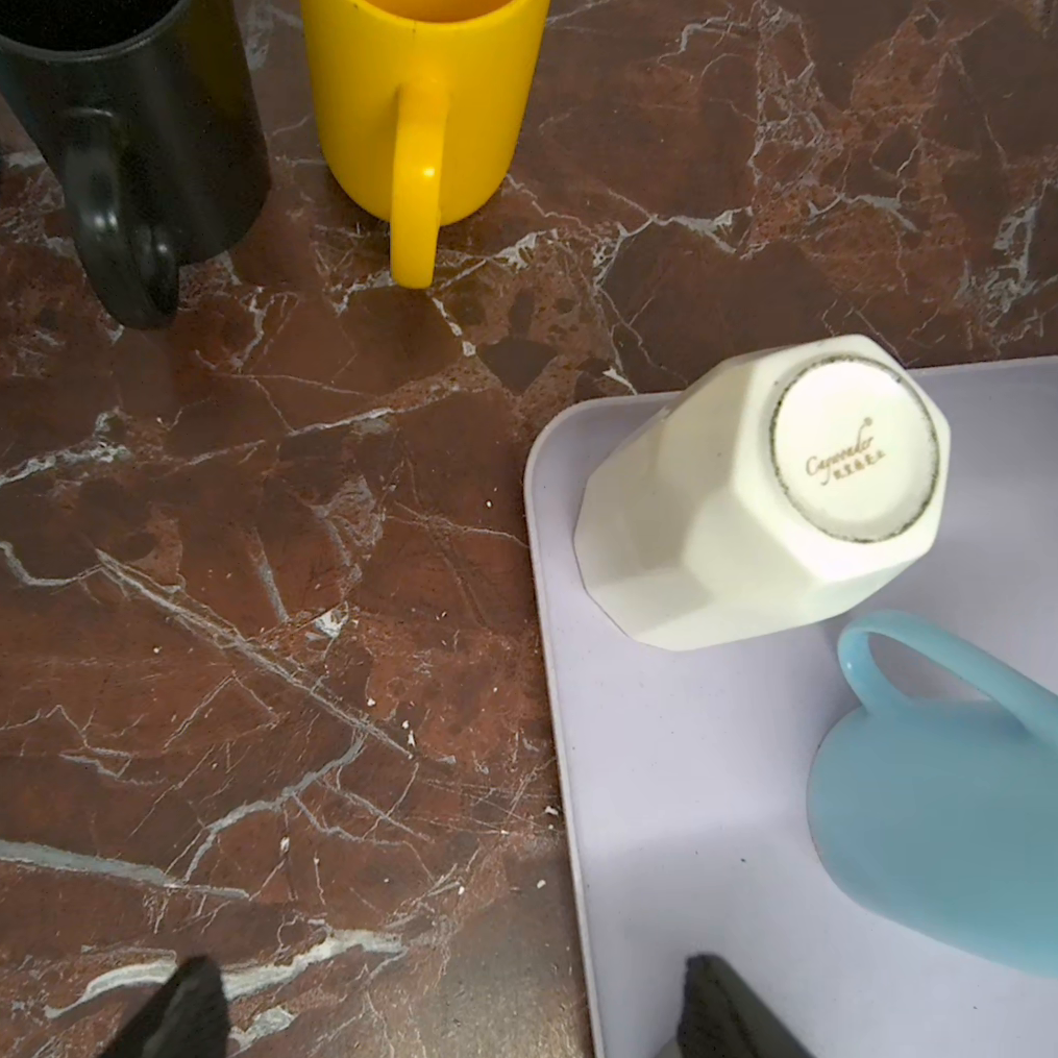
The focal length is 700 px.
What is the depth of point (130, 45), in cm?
19.4
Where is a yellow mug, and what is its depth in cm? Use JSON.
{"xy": [419, 46], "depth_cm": 20.5}
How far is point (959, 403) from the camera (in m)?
0.305
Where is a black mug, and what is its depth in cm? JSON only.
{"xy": [114, 59], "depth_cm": 19.4}
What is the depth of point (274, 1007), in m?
0.256
